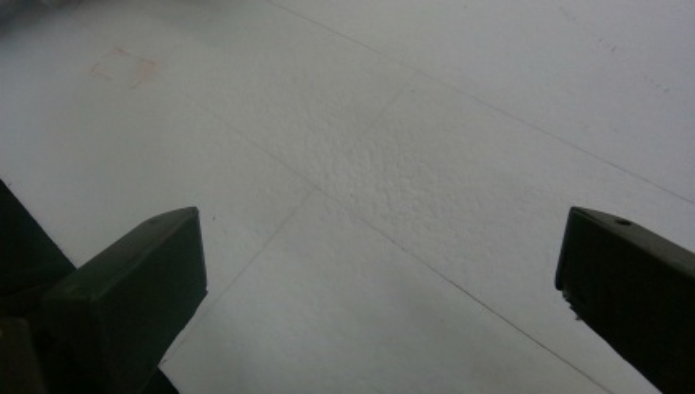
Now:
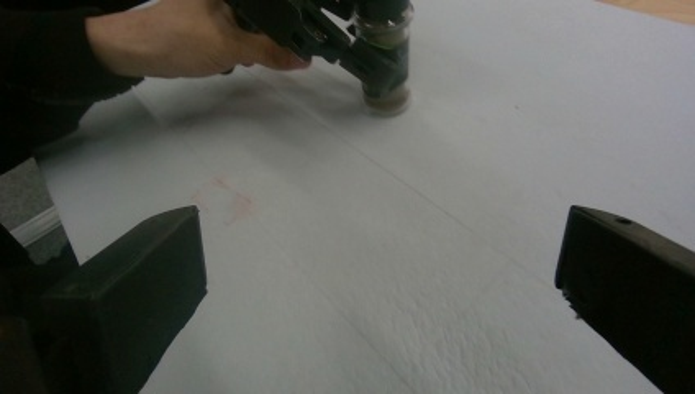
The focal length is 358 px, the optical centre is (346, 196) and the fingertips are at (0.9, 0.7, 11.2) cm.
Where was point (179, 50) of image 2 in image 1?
out of view
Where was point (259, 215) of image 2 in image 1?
[166, 75]
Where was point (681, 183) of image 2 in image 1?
out of view
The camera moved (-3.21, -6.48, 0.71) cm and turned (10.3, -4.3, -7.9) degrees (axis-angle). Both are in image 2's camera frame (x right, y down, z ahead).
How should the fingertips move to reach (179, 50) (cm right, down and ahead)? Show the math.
In image 1: out of view, so can't triangulate
Estimated depth ~ 24.4 cm
Right of the camera ~ -11.5 cm
Down from the camera ~ -10.1 cm
From the fingertips = (right, down, depth) - fingertips = (-11.5, -10.1, 24.4) - (0.9, 0.7, 11.2) = (-12.4, -10.8, 13.2) cm
If I closed now, would that point be between the fingertips? no
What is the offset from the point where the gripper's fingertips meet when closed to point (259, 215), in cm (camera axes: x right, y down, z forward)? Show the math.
In image 1: (166, 75)
Lens distortion: small
Corrected for the turn = (166, 75) rotated by (-10.3, 4.3, 7.9) degrees = (218, 126)
Shift in y = 126 - 215 = -89 px
Pixels from centre = 126 - 196 = -70 px
Depth = (focal length * move down - pixels from centre * move ahead) / shift = (358 * (-6.48) - (-70) * 0.71) / (-89) = (-2319.84 - (-49.7)) / (-89) = -2270.14 / (-89) = 25.5 cm
Right of the camera = (x - centre x) * depth / focal length = (259 - 346) * 25.5 / 358 = -6.2 cm
Down from the camera = (y - centre y) * depth / focal length = (215 - 196) * 25.5 / 358 = 1.4 cm
From the fingertips = (right, down, depth) - fingertips = (-6.2, 1.4, 25.5) - (0.9, 0.7, 11.2) = (-7.1, 0.7, 14.3) cm
If I closed now, would that point be between the fingertips? no
